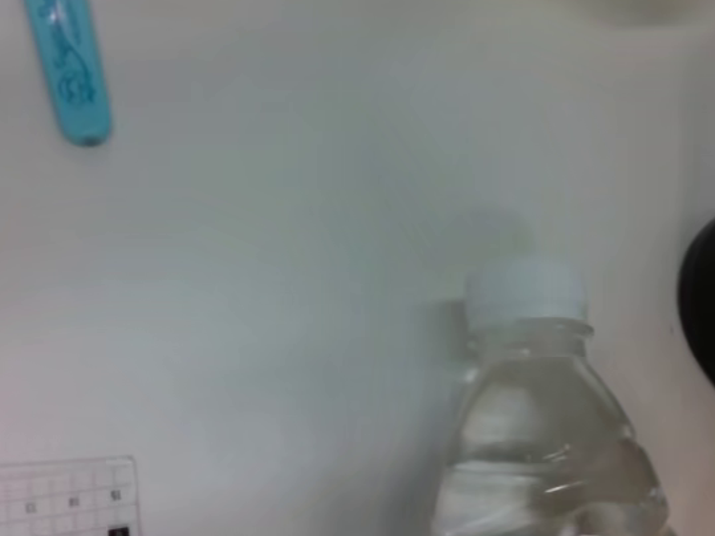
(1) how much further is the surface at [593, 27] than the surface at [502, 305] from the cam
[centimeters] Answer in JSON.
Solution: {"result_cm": 8.3}
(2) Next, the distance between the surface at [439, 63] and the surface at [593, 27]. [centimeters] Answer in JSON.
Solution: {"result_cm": 6.4}
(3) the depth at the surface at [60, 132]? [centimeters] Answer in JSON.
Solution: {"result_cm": 23.3}
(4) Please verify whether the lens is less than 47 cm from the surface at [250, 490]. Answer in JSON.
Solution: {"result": true}
